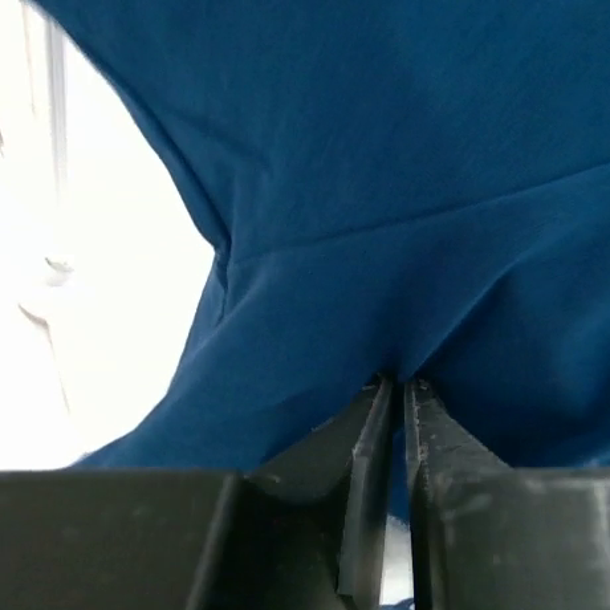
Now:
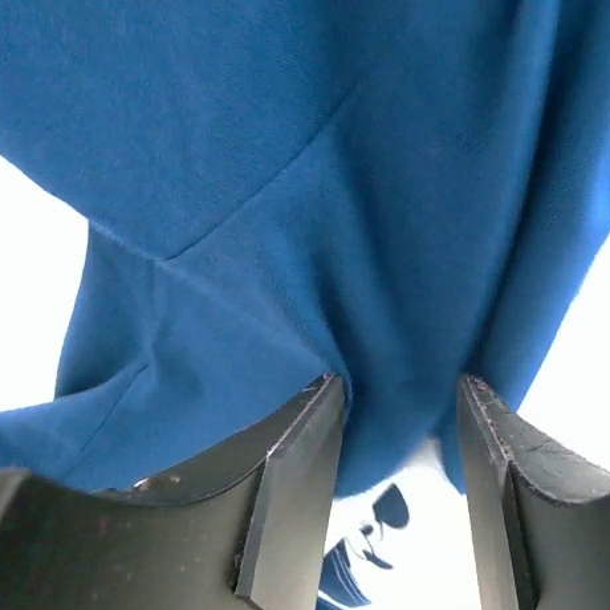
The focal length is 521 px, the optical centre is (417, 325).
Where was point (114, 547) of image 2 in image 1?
on the gripper
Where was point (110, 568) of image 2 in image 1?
on the gripper
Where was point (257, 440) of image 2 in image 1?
on the gripper
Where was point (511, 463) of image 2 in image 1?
on the gripper
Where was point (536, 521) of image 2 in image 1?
on the gripper
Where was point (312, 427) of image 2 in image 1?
on the gripper
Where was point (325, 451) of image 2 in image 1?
on the gripper
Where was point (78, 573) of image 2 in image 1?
on the gripper
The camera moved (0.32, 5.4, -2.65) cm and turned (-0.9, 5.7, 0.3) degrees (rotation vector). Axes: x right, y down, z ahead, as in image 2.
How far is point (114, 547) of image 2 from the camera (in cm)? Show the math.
In image 1: it moves with the camera, so can't triangulate
Depth by eye ~ 4.5 cm
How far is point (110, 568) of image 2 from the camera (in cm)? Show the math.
In image 1: it moves with the camera, so can't triangulate
Depth by eye ~ 4.4 cm
